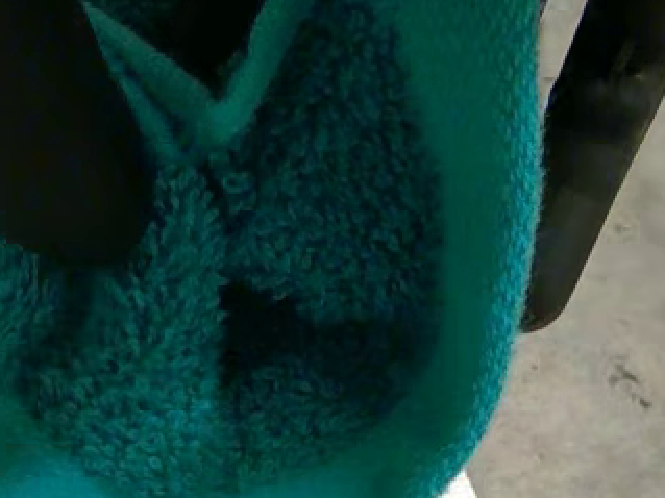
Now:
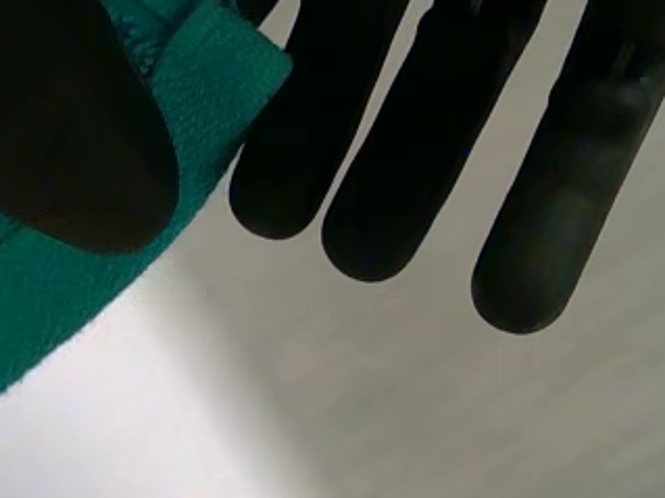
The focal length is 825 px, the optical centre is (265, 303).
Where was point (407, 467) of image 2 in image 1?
out of view
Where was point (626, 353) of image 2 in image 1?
out of view
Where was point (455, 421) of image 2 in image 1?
out of view
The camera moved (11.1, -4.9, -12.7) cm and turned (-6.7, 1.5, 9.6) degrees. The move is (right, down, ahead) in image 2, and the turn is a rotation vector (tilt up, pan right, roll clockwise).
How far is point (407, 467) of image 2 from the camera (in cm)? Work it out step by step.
In image 1: out of view, so can't triangulate
Depth by eye ~ 60.8 cm
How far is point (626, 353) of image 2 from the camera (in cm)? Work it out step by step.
In image 1: out of view, so can't triangulate
Depth by eye ~ 53.9 cm
